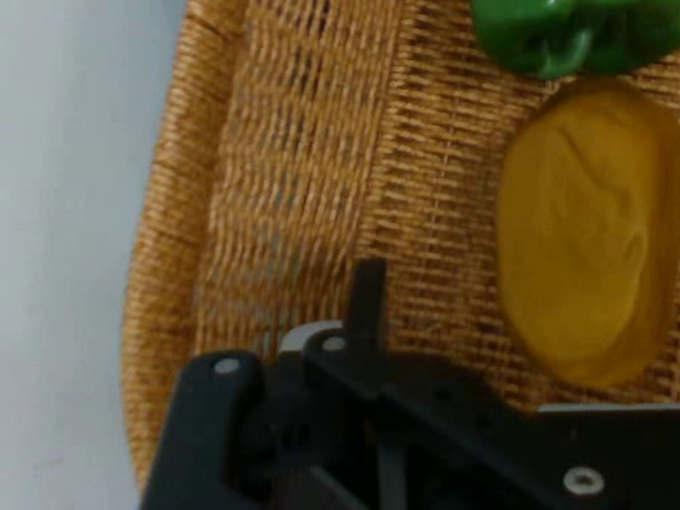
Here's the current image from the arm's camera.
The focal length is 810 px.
true width of the yellow-brown pepper ... 54 millimeters.
depth to the yellow-brown pepper ... 218 millimeters.
the yellow-brown pepper tip-to-tip length ... 87 millimeters.
